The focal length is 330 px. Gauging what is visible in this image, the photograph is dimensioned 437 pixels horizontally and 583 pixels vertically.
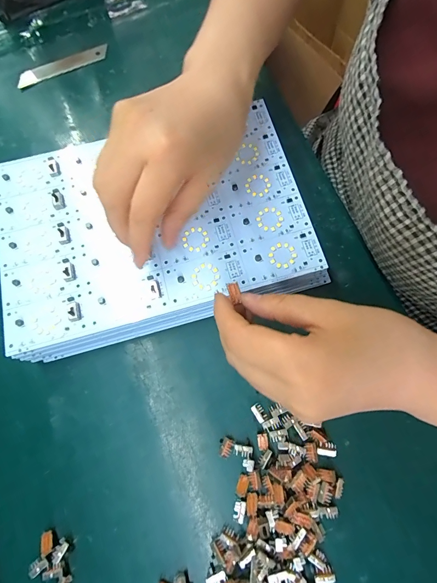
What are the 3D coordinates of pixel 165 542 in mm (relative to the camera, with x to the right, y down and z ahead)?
(-35, 172, 224)

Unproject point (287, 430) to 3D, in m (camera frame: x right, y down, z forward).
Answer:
(0.050, 0.100, 0.232)

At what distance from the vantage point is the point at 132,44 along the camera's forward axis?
0.361 metres

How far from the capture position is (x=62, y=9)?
381 mm

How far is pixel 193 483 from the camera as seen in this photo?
0.233 metres

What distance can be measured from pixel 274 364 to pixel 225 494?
5.34 inches

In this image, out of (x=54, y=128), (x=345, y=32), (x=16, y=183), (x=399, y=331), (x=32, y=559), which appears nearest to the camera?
(x=399, y=331)

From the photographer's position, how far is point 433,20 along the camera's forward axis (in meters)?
0.155

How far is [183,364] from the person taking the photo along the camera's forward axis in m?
0.257

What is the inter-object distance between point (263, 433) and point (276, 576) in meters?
0.083

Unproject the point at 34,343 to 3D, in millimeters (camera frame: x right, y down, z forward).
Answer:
(-130, 38, 239)

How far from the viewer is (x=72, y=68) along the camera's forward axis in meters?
0.356

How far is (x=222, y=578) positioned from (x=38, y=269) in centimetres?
25.1

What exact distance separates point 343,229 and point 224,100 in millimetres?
147

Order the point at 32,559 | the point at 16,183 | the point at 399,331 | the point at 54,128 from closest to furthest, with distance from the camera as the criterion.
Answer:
1. the point at 399,331
2. the point at 32,559
3. the point at 16,183
4. the point at 54,128

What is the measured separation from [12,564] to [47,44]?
474 millimetres

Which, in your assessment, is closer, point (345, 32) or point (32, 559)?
point (32, 559)

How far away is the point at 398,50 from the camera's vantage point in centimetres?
16.7

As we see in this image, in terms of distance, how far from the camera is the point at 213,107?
19.7 cm

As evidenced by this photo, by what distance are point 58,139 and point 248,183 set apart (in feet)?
0.671

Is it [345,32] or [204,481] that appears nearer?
[204,481]

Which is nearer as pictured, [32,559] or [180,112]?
[180,112]

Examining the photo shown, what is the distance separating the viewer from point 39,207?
273 mm
